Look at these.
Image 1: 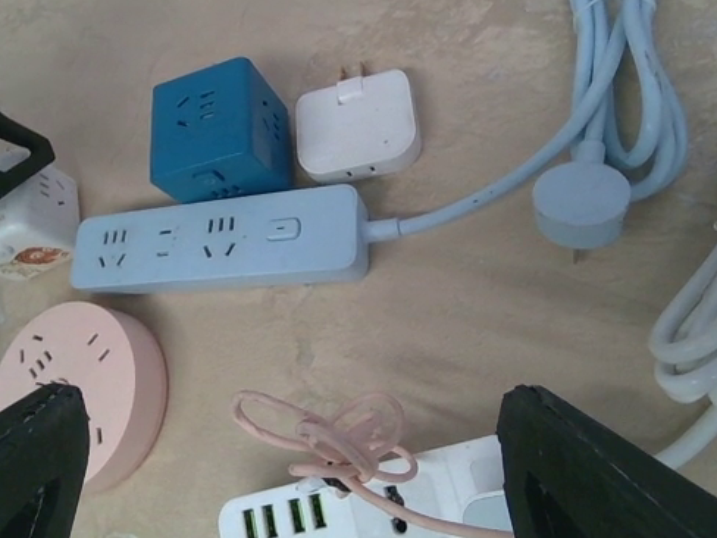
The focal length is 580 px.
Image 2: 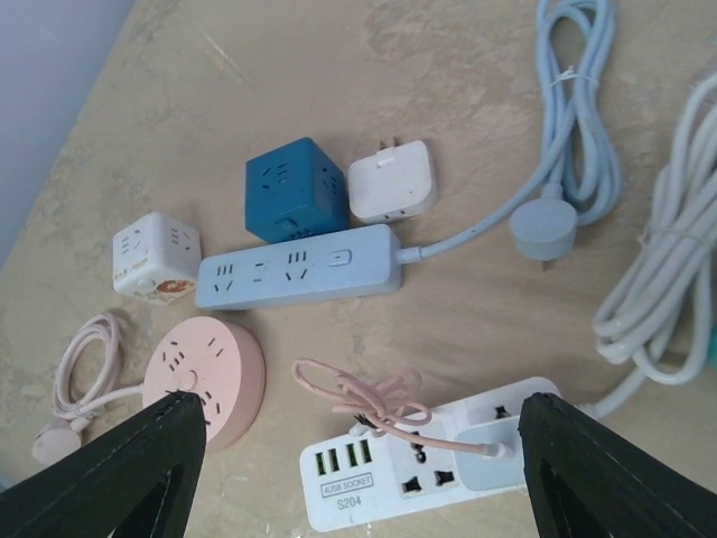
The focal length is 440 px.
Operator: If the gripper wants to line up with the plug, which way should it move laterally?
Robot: right
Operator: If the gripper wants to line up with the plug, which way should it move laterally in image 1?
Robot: right
